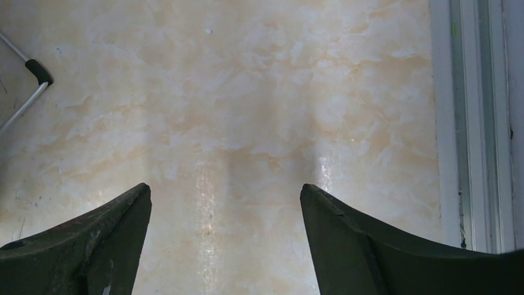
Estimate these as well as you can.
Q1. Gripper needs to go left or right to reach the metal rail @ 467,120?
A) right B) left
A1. A

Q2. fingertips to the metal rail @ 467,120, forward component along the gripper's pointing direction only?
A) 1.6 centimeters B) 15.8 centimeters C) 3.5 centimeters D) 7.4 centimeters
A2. D

